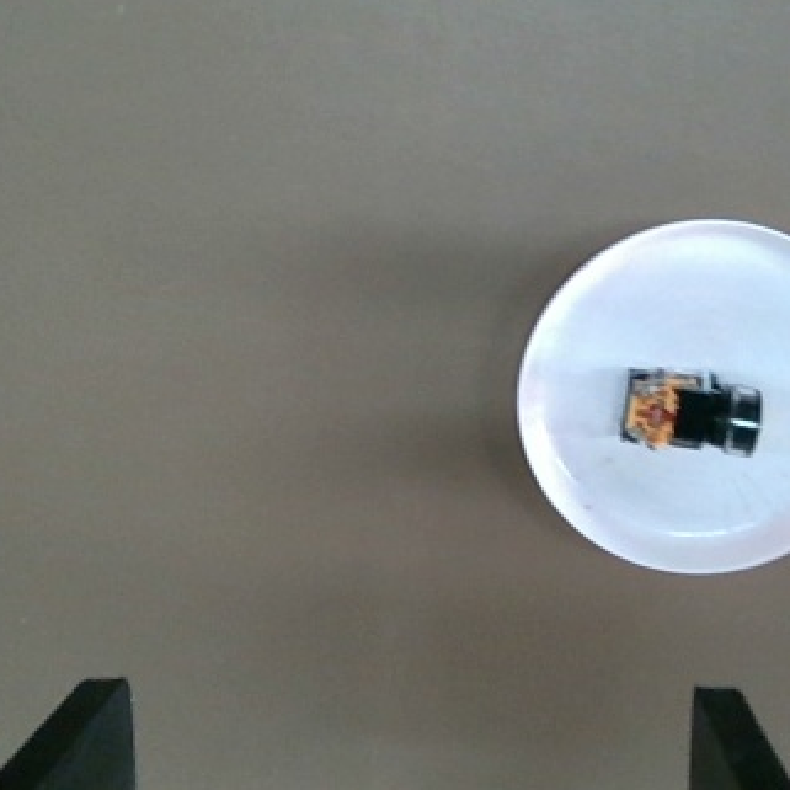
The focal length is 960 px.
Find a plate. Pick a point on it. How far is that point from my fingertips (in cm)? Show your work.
Where the fingertips would meet: at (420, 709), depth ~ 16.4 cm
Plate: at (737, 303), depth ~ 47.5 cm
Forward = object depth - fingertip depth = 47.5 - 16.4 = 31.1 cm
Right of the fingertips ~ 13.7 cm
Down from the fingertips ~ -8.9 cm
Straight-line distance = sqrt(forward**2 + right**2 + down**2) = sqrt(31.1**2 + 13.7**2 + (-8.9)**2) = 35.1 cm
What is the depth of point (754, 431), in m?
0.461
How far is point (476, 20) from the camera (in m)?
0.455
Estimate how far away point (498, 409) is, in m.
0.503
